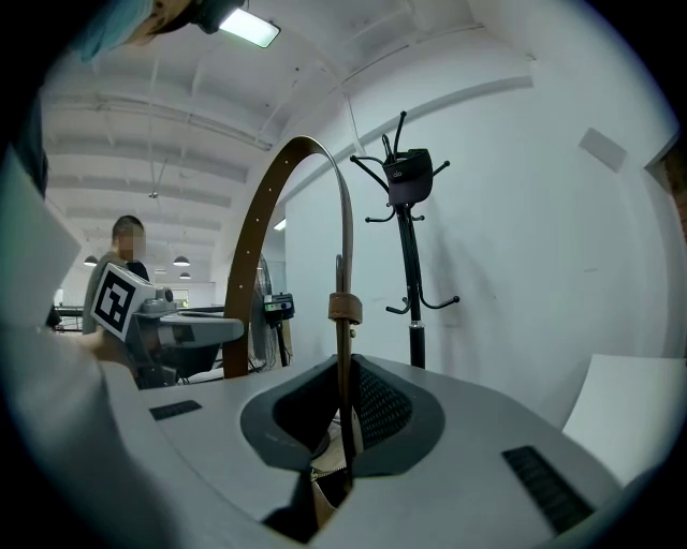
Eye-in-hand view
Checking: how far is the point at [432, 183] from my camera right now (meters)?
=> Around 0.388 meters.
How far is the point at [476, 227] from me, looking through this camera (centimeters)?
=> Around 59.1 centimeters.
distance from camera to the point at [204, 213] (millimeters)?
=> Around 3539 millimeters.
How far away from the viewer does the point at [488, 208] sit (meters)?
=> Around 0.548 meters.
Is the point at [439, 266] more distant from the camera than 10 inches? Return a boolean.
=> True
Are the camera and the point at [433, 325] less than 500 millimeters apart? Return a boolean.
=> False
